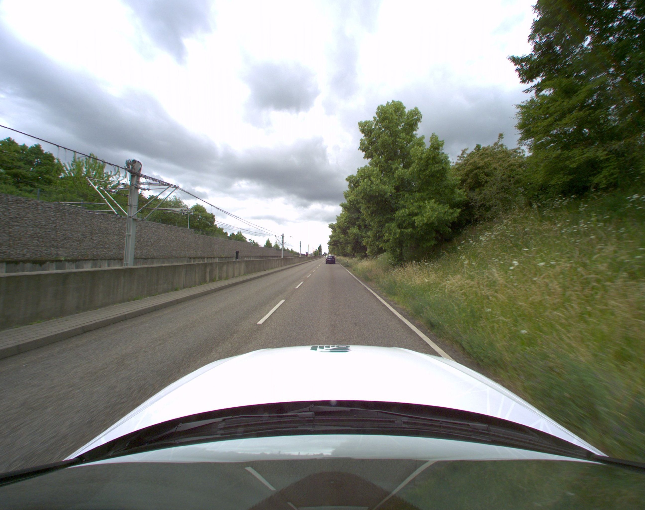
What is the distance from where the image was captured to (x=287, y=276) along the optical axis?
732 inches

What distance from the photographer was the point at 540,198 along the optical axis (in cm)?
1058

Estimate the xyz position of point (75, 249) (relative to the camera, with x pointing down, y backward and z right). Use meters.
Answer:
(-0.26, -14.81, -15.41)

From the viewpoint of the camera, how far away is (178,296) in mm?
8458

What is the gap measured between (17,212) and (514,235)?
22233 mm

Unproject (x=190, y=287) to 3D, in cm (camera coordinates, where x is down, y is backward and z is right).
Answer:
(146, -1038, -586)

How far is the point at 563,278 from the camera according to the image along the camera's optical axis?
12.7 ft

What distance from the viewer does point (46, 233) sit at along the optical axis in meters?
13.3

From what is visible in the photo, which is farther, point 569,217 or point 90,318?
point 569,217

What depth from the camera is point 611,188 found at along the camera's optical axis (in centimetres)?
812

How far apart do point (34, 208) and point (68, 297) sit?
40.4ft

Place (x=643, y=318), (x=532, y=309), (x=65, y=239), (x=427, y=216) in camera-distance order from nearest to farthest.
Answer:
(x=643, y=318)
(x=532, y=309)
(x=427, y=216)
(x=65, y=239)

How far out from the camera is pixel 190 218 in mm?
56839

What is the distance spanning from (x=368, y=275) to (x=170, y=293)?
10126 mm

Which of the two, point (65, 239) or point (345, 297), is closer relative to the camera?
point (345, 297)

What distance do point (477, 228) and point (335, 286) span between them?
926 cm

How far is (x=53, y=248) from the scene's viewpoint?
13633mm

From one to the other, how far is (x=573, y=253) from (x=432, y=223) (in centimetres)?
529

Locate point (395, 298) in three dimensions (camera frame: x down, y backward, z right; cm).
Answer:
(150, -806, 227)

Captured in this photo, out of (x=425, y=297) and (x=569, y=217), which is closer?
(x=425, y=297)

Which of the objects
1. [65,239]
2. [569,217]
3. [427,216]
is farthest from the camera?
[65,239]

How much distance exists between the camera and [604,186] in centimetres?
850

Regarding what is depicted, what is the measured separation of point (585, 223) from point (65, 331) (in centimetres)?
1299
